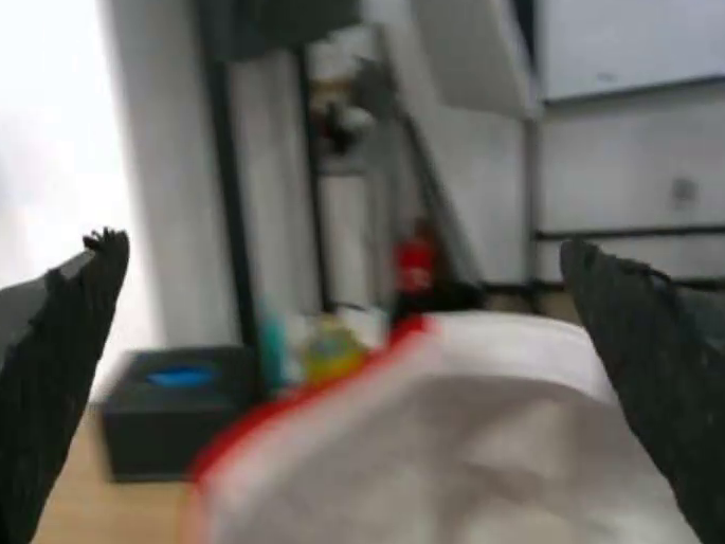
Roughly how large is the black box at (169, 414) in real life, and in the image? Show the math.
Physical span ≈ 19.4 cm
Edges: (102, 420), (249, 408)
Span in the image = √((249 − 102)² + (420 − 408)²) = 147 px
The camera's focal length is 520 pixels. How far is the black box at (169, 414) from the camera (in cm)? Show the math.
Distance from the camera = focal length × physical span / span in the image = 520 × 19.4 / 147 = 68.6 cm
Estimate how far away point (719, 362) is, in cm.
7.8
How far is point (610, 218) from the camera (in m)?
2.685
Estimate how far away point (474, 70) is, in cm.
155.4
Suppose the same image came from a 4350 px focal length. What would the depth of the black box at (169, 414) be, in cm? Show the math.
Distance from the camera = focal length × physical span / span in the image = 4350 × 19.4 / 147 = 574.1 cm
